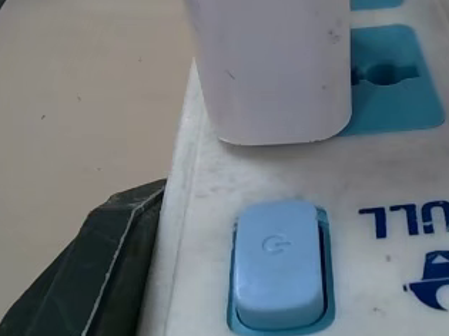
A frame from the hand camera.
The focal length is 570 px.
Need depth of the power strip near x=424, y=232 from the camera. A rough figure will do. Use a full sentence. From where the picture was taken, the power strip near x=424, y=232 is about 7cm away.
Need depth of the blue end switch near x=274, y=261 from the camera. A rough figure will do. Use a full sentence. From where the picture was taken, the blue end switch near x=274, y=261 is about 7cm away.
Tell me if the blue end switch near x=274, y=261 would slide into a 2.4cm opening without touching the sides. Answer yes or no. Yes.
